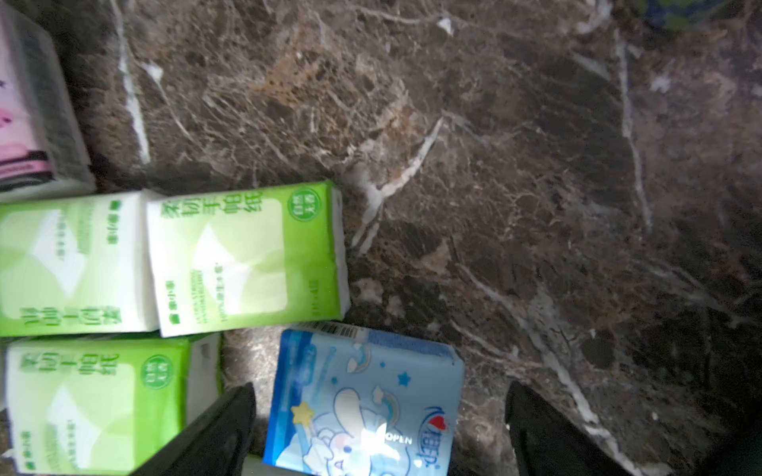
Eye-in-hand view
### Which item is closer to the fingertips of the robot's gripper, the green packet seen at (x=250, y=258) or the blue-and-white cartoon pocket tissue packet seen at (x=366, y=395)?
A. the green packet
B. the blue-and-white cartoon pocket tissue packet
B. the blue-and-white cartoon pocket tissue packet

### Should the gripper move up or down in the image if it needs to get closer to the box seen at (x=75, y=268)?
A. up
B. down
A. up

### Relative to the box seen at (x=75, y=268), which way is the blue-and-white cartoon pocket tissue packet seen at (x=366, y=395) in the photo: right or left?
A. left
B. right
B. right

